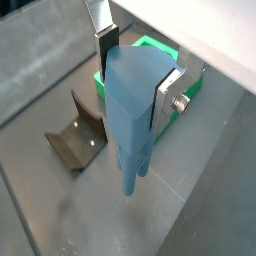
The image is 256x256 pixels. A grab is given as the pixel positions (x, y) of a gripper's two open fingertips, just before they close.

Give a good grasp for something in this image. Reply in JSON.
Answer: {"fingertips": [[76, 114], [84, 101]]}

